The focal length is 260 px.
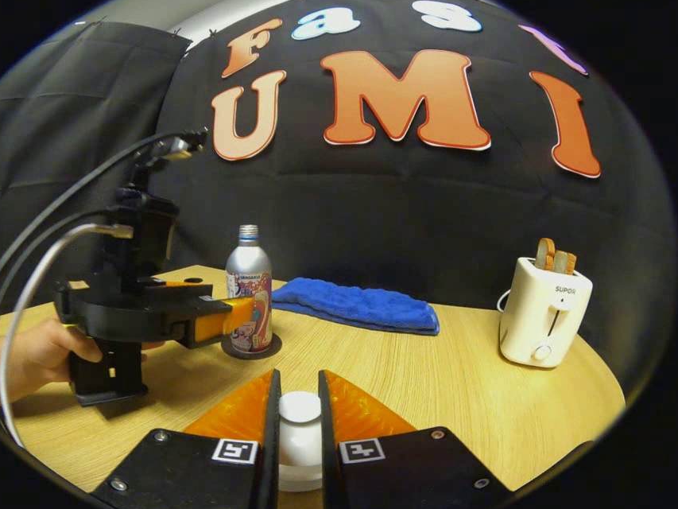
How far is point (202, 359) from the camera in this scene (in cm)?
29.7

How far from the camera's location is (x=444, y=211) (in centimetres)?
49.8

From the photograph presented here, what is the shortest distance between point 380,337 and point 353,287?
0.646 feet

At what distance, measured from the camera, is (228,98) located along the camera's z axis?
0.635 m

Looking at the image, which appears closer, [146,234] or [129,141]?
[146,234]

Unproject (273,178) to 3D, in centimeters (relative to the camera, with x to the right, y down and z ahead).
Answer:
(-16.9, -23.0, 62.8)

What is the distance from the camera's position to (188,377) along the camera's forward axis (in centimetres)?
24.8

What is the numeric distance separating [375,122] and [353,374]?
22.10 inches

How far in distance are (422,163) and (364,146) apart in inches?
5.41

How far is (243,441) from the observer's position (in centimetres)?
6.3

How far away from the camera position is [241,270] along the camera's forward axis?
0.991ft

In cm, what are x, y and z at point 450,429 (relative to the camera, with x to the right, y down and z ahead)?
(13.5, 21.1, 19.4)

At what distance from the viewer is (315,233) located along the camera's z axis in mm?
622

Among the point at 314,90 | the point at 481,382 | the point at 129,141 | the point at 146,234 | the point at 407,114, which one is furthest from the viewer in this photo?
the point at 129,141

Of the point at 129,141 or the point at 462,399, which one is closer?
the point at 462,399

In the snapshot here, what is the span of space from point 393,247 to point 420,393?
36.6 centimetres

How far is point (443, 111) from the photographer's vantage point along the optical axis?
0.425 metres

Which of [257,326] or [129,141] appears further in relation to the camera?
[129,141]

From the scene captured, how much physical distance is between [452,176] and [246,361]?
0.534 meters

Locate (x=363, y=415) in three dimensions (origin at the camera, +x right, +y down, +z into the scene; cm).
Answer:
(1.5, 8.3, 9.4)

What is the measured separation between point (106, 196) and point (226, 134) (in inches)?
20.43

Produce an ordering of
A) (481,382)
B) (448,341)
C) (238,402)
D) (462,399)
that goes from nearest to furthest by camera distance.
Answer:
(238,402)
(462,399)
(481,382)
(448,341)

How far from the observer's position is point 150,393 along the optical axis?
19.5 centimetres
